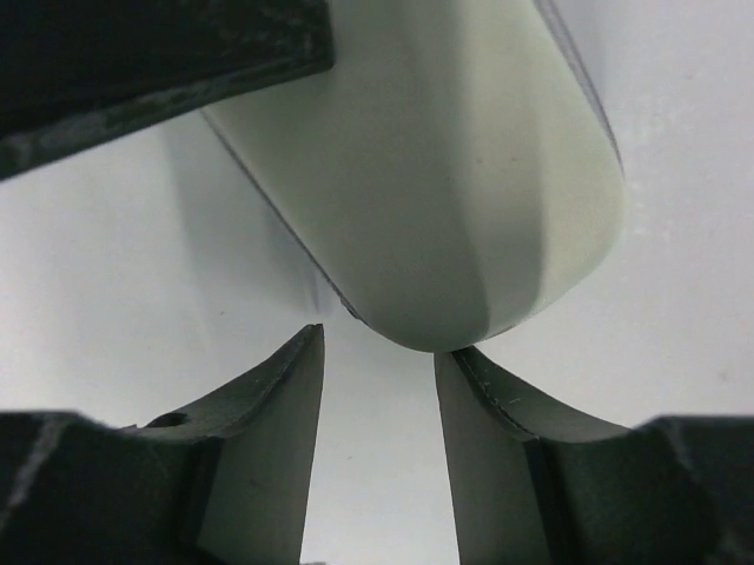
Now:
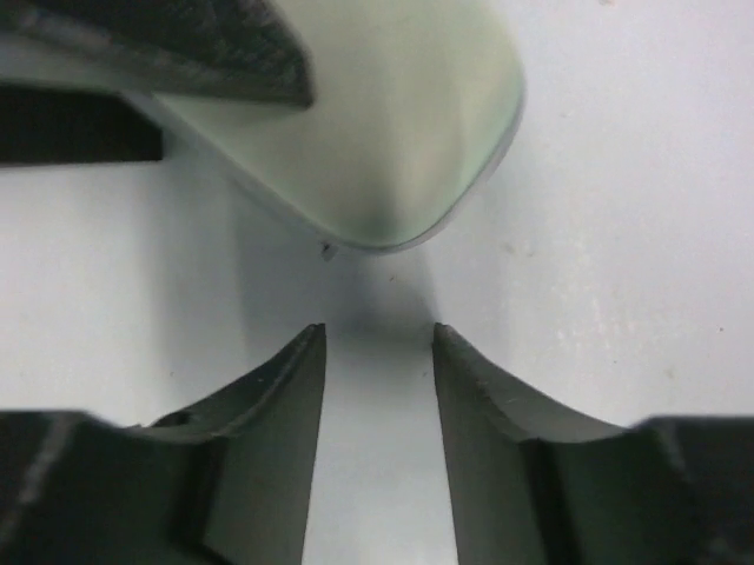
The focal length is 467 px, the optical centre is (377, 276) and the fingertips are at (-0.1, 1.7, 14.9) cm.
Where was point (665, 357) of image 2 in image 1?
[723, 362]
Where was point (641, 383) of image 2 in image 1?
[690, 384]
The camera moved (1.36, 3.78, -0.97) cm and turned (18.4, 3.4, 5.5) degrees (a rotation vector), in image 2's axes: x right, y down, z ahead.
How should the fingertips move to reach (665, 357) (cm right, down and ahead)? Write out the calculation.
Match in image 1: (723, 362)
Lens distortion: small
Without the rotation = (723, 362) rotated by (-18.4, -3.4, -5.5) degrees = (729, 488)
Parallax in y = 488 - 357 = 131 px
Pixels from centre = 488 - 276 = 212 px
Depth = (focal length * move down - pixels from centre * move ahead) / parallax = (467 * 3.78 - 212 * (-0.97)) / 131 = (1765.26 - (-205.64)) / 131 = 1970.9 / 131 = 15.0 cm
Right of the camera ~ 9.4 cm
Down from the camera ~ 2.7 cm
Offset = (right, down, depth) - fingertips = (9.4, 2.7, 15.0) - (-0.1, 1.7, 14.9) = (9.5, 1.0, 0.1) cm
Is that point where the fingertips would close? no
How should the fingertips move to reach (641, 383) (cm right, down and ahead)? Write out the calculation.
Match in image 1: (690, 384)
Lens distortion: small
Without the rotation = (690, 384) rotated by (-18.4, -3.4, -5.5) degrees = (704, 518)
Parallax in y = 518 - 383 = 135 px
Pixels from centre = 518 - 276 = 242 px
Depth = (focal length * move down - pixels from centre * move ahead) / parallax = (467 * 3.78 - 242 * (-0.97)) / 135 = (1765.26 - (-234.74)) / 135 = 2000 / 135 = 14.8 cm
Right of the camera ~ 8.5 cm
Down from the camera ~ 3.5 cm
Offset = (right, down, depth) - fingertips = (8.5, 3.5, 14.8) - (-0.1, 1.7, 14.9) = (8.6, 1.8, -0.1) cm
Is that point where the fingertips would close? no
